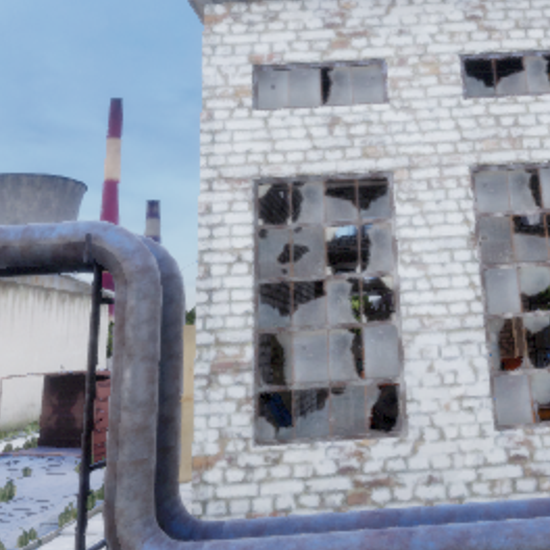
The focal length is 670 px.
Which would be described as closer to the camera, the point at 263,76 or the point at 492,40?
the point at 492,40

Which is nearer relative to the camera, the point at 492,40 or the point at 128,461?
the point at 128,461

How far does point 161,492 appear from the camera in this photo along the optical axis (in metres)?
10.3

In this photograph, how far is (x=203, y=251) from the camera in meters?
14.0

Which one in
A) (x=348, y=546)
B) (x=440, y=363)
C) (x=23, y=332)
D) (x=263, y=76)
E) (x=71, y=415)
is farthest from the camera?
(x=23, y=332)

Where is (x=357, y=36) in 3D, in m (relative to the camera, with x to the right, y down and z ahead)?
(1.78, -5.24, 13.90)

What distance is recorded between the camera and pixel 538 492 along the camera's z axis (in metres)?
12.5

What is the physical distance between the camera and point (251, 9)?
1439 centimetres

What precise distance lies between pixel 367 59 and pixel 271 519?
29.3 feet

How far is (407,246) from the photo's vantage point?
43.6ft

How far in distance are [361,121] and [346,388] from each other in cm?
1948

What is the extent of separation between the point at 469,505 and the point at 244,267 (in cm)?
629

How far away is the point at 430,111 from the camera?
1346cm

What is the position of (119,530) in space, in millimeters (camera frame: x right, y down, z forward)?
(-1720, 2909, 9240)

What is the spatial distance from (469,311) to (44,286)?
119ft

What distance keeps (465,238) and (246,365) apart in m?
4.91

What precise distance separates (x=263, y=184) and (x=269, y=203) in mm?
6259

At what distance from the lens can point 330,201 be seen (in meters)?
32.3

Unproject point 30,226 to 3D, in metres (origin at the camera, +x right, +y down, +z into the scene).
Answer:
(-3.25, -0.78, 9.96)

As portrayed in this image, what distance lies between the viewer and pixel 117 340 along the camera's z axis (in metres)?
9.51

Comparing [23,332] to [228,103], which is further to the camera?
[23,332]

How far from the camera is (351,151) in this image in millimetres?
13687

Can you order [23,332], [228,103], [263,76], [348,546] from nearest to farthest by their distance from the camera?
[348,546], [228,103], [263,76], [23,332]
